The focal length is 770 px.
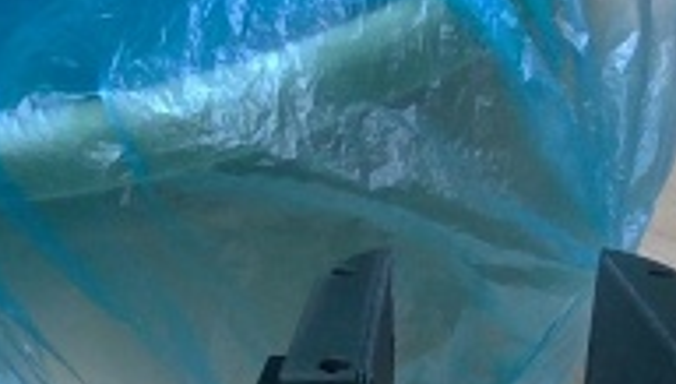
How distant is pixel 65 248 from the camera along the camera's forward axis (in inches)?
4.72

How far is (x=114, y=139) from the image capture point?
10.7cm

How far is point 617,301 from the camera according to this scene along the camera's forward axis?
0.292ft

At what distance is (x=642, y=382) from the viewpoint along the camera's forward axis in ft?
0.263

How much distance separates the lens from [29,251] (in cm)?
12.0

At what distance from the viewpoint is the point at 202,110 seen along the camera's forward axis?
4.21 inches

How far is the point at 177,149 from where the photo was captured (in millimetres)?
108

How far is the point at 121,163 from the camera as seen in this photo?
0.109 meters

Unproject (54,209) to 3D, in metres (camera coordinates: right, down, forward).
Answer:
(-0.040, 0.003, 0.114)

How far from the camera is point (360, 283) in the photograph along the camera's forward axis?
0.090 m
